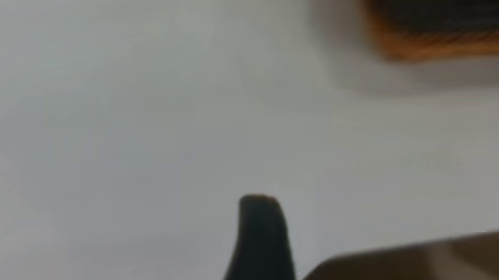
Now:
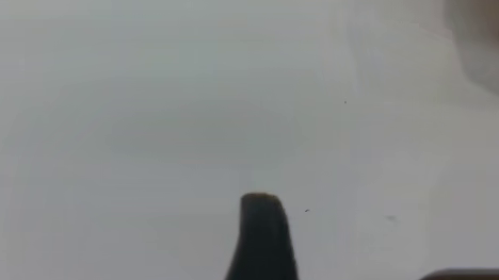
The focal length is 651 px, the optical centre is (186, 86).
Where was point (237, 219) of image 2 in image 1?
[146, 238]
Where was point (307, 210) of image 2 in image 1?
[207, 219]
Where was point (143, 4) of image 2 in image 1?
[34, 42]
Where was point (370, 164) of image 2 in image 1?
[258, 169]
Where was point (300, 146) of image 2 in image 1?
[195, 161]
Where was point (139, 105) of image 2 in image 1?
[42, 143]
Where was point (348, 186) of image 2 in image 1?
[240, 192]
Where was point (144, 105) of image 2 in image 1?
[47, 142]
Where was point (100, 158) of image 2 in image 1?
[12, 199]
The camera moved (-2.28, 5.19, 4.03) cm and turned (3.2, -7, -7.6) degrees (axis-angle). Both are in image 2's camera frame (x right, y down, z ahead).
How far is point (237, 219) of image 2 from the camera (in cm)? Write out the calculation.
In image 1: (146, 238)
Lens distortion: small
With the camera's turn undone = (146, 238) rotated by (-3.2, 7, 7.6) degrees = (203, 275)
Parallax in y = 275 - 219 = 56 px
Pixels from centre = 275 - 86 = 189 px
Depth = (focal length * move down - pixels from centre * move ahead) / parallax = (651 * 5.19 - 189 * 4.03) / 56 = (3378.69 - 761.67) / 56 = 2617.02 / 56 = 46.7 cm
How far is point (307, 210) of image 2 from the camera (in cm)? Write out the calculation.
In image 1: (207, 219)
Lens distortion: small
With the camera's turn undone = (207, 219) rotated by (-3.2, 7, 7.6) degrees = (267, 266)
Parallax in y = 266 - 210 = 56 px
Pixels from centre = 266 - 86 = 180 px
Depth = (focal length * move down - pixels from centre * move ahead) / parallax = (651 * 5.19 - 180 * 4.03) / 56 = (3378.69 - 725.4) / 56 = 2653.29 / 56 = 47.4 cm
